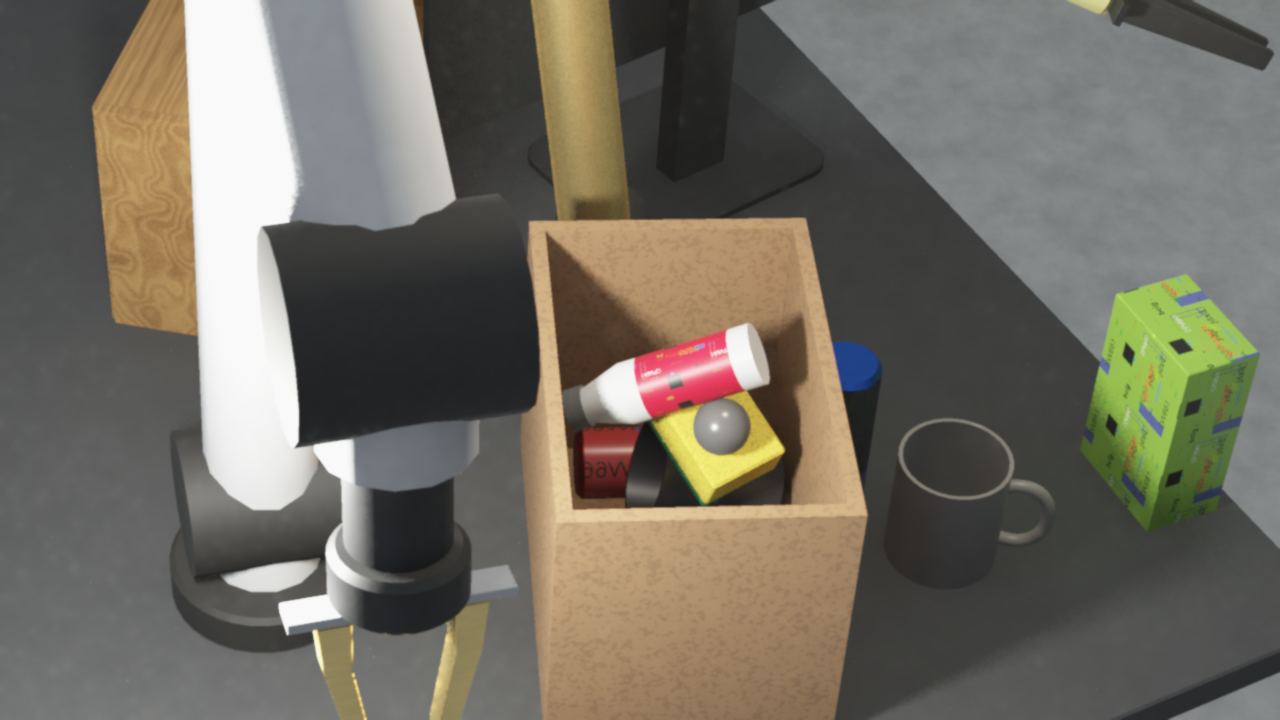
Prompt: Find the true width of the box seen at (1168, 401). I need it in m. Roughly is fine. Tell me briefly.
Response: 0.1m, roughly.

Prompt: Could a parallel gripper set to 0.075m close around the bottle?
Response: Yes.

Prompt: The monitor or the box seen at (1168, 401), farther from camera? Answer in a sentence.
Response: The monitor is farther.

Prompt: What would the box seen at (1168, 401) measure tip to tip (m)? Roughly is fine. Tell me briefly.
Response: close to 0.2m

